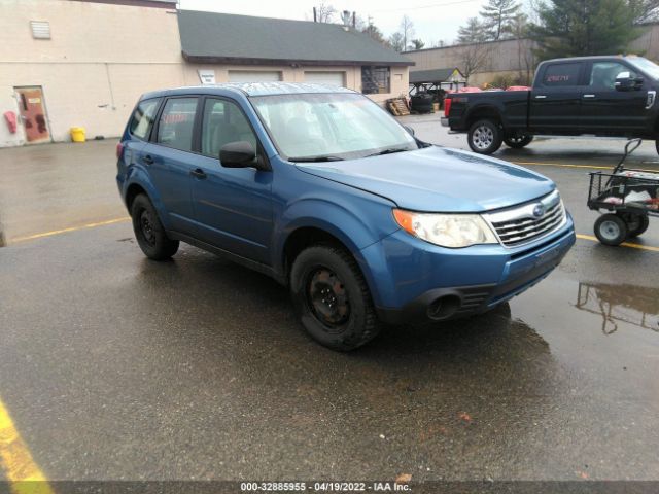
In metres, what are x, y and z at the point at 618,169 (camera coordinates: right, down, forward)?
(3.23, -0.87, 5.69)

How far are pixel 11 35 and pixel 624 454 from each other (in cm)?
2534

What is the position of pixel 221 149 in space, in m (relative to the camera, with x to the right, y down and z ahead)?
(-0.76, -0.69, 3.60)

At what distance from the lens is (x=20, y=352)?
3676 mm

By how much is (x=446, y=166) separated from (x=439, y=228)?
92 cm

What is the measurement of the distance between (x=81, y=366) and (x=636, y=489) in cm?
328

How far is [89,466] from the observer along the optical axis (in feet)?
8.25

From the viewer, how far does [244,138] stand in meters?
4.00

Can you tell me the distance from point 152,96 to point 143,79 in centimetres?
2181

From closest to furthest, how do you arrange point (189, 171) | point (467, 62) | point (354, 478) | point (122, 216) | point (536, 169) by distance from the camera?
1. point (354, 478)
2. point (189, 171)
3. point (122, 216)
4. point (536, 169)
5. point (467, 62)

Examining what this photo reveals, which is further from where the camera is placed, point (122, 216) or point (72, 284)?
point (122, 216)

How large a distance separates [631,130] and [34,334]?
11302 mm

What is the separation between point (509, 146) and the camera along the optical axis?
13.9m

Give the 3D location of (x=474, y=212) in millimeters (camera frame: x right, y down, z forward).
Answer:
(844, -201, 2973)

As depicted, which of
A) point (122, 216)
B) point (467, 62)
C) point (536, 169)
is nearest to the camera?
point (122, 216)

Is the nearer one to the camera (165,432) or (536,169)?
(165,432)

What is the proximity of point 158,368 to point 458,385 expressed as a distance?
1.95 m

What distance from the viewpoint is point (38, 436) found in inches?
108

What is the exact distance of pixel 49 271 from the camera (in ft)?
17.9

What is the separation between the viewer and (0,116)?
69.3 feet

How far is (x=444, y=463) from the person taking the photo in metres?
2.48

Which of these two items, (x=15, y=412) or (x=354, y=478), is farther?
(x=15, y=412)

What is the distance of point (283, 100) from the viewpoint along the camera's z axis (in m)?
4.18
